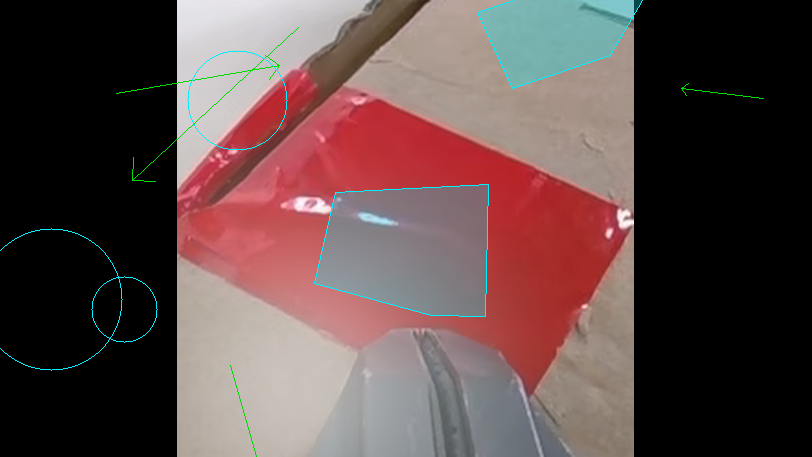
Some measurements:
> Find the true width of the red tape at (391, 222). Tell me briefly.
Something like 58 mm.
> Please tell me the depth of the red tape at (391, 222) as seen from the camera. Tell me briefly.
Maybe 117 mm.
